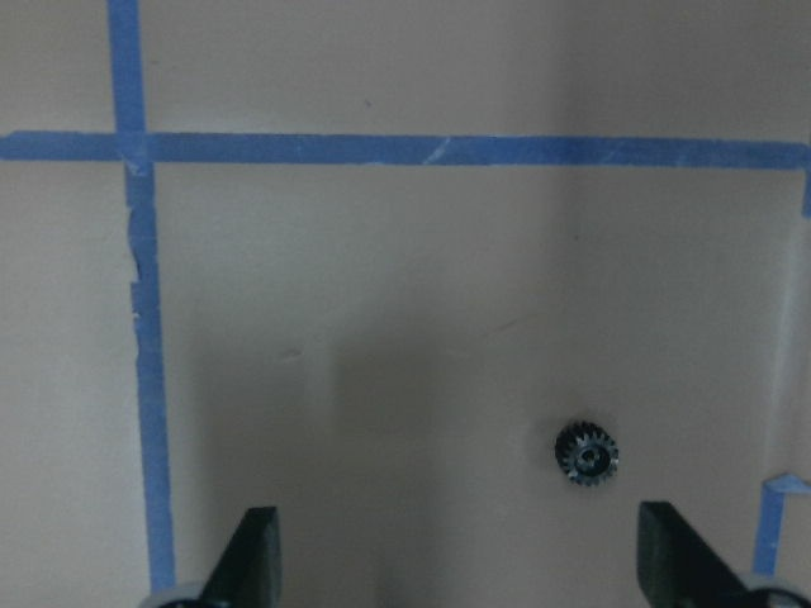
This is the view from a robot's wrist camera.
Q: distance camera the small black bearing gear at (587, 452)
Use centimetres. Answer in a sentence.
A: The small black bearing gear at (587, 452) lies at roughly 22.2 cm from the camera.
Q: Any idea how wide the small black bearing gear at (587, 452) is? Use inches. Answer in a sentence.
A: The span of the small black bearing gear at (587, 452) from edge to edge is 0.8 in.
